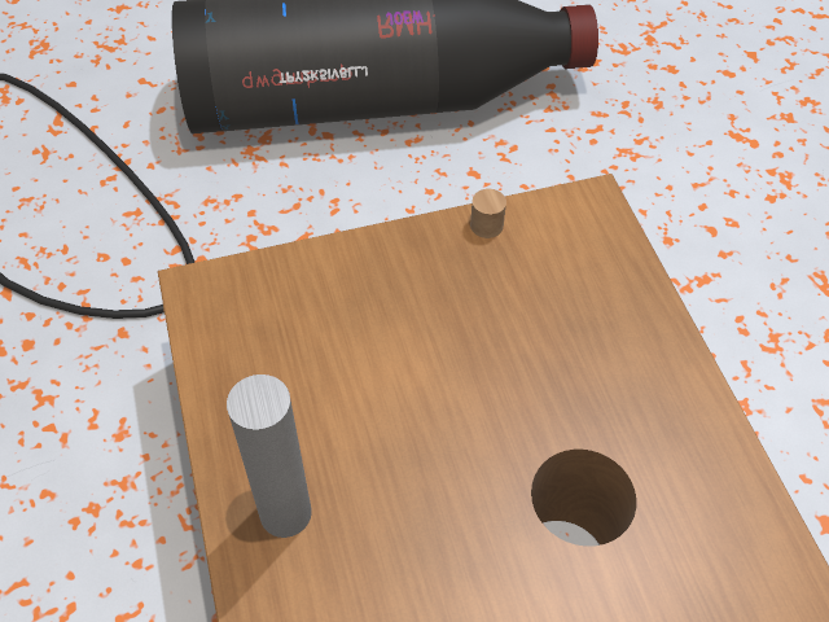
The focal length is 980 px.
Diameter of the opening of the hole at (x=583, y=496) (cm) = 3
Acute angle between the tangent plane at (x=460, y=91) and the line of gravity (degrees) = 2
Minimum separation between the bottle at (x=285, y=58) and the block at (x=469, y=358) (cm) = 9
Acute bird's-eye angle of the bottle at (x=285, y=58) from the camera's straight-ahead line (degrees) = 82
